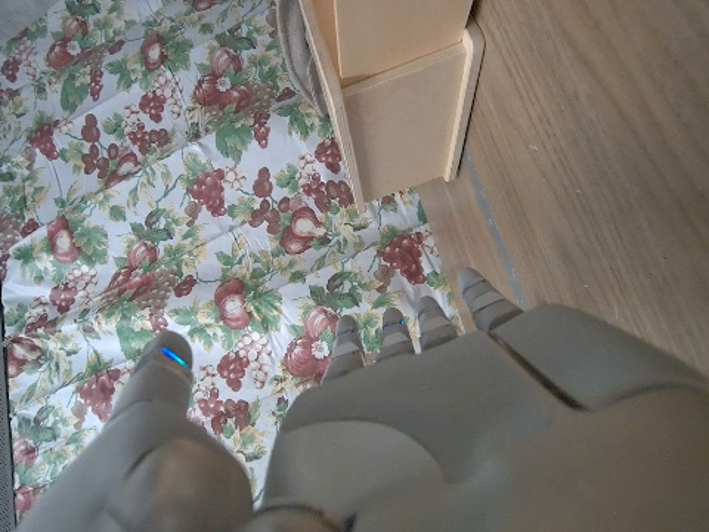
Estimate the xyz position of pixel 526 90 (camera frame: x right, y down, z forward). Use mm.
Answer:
(102, -96, 205)

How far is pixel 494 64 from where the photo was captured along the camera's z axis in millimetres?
231

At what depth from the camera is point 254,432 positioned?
544 mm

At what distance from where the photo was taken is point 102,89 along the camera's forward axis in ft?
2.370

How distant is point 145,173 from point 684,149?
78.3cm

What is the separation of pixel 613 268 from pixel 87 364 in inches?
31.50

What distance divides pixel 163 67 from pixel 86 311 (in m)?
0.498

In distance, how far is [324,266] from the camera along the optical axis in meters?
0.587

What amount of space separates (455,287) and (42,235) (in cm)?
83.9

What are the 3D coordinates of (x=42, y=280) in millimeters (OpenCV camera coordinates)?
(-659, 27, 658)

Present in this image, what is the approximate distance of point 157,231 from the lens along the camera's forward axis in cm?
67.3

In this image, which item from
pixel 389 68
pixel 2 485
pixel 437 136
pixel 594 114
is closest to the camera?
pixel 594 114

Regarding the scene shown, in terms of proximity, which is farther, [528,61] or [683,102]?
[528,61]

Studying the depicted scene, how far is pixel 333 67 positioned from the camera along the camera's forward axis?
237 millimetres

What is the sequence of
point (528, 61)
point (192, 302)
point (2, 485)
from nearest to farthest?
point (528, 61) < point (192, 302) < point (2, 485)

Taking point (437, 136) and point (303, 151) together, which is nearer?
point (437, 136)

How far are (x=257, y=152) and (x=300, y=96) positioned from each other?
139 mm

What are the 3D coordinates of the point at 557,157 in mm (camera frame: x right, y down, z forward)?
(115, -57, 196)

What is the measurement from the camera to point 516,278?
0.299 metres

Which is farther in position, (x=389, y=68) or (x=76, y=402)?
(x=76, y=402)

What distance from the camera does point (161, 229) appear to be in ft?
2.209

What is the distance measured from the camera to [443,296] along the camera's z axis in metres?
0.570

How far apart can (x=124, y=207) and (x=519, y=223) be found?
734 mm
